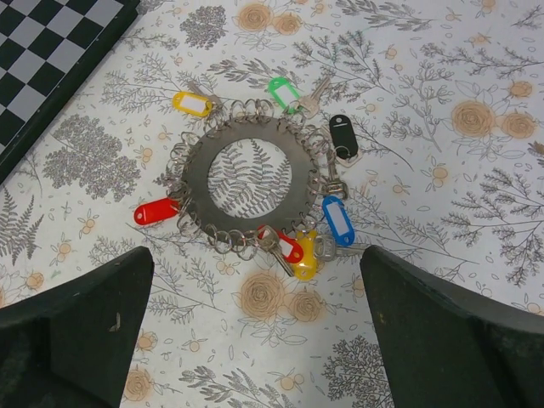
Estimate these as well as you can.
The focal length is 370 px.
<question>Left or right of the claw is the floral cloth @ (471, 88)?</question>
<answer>right</answer>
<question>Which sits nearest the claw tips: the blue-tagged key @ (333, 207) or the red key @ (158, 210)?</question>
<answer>the blue-tagged key</answer>
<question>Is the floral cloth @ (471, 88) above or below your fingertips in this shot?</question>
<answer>above</answer>
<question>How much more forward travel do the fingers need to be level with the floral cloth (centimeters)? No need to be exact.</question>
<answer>around 24 centimeters</answer>
